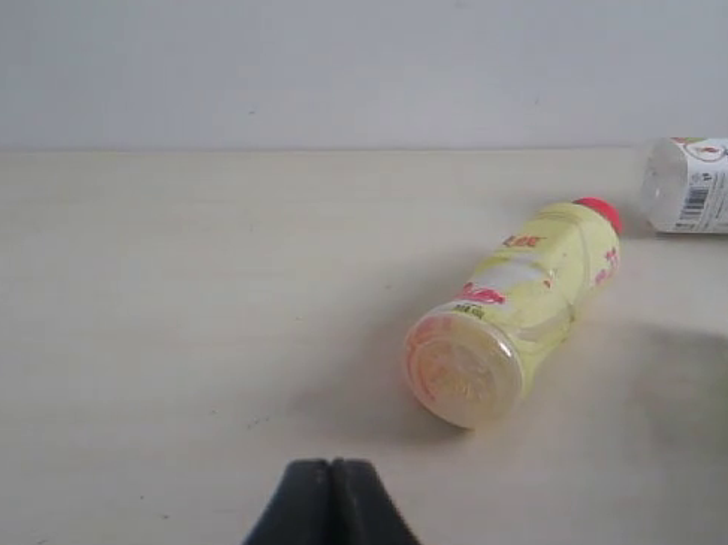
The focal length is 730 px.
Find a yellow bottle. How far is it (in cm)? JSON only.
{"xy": [476, 351], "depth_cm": 32.5}
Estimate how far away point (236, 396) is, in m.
0.39
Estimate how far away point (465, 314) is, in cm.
32.7
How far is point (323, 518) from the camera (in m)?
0.10
